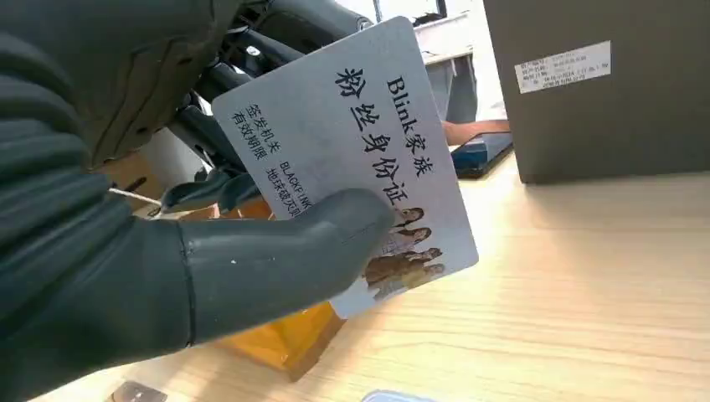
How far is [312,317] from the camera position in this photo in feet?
0.77
